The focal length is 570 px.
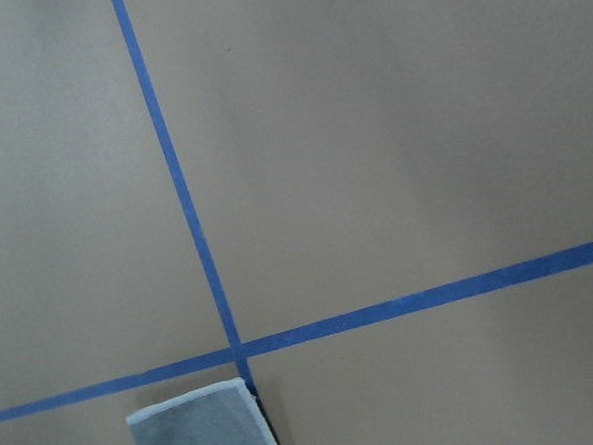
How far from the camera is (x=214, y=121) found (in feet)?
1.239

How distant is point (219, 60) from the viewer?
1.214ft

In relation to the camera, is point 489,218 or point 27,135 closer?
point 489,218

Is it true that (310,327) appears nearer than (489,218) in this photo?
No

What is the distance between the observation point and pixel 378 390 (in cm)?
34.1

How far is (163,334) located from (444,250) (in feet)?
0.731

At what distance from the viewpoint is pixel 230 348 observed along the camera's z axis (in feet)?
1.290

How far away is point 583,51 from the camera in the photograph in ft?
0.870

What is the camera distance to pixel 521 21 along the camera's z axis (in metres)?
0.277

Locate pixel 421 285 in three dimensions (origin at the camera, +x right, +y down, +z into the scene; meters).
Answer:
(0.070, 0.036, 0.320)

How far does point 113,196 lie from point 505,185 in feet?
0.932

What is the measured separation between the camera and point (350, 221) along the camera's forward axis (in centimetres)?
33.7

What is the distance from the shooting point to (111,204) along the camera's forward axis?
0.435 m

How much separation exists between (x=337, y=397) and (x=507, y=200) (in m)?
0.159

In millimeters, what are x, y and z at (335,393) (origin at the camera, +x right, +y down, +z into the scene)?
(24, 106, 356)

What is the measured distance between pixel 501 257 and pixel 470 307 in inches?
1.29

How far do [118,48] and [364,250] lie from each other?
23.6 centimetres

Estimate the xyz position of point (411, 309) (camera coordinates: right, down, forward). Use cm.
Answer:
(6.5, 4.9, 32.4)

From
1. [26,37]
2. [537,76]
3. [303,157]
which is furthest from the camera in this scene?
[26,37]

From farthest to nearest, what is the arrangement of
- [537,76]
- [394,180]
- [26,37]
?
[26,37] > [394,180] > [537,76]

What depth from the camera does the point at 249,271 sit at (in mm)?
378

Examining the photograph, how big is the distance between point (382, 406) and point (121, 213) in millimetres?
235

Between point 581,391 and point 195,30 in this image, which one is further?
point 195,30
